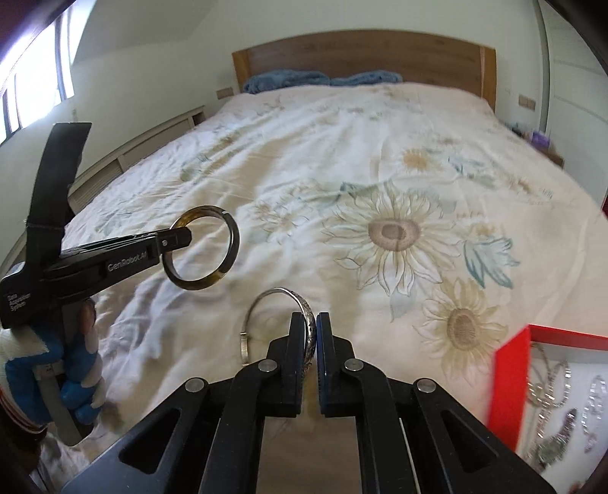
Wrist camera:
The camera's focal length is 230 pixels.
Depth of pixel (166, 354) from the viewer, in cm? Estimated at 15.7 cm.
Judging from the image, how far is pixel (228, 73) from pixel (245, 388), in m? About 2.120 m.
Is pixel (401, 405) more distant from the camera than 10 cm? No
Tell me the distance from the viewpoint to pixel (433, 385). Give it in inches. That's 2.5 in.
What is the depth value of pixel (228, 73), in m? About 1.375 m from the camera.
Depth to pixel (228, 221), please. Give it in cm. 18.7 cm.
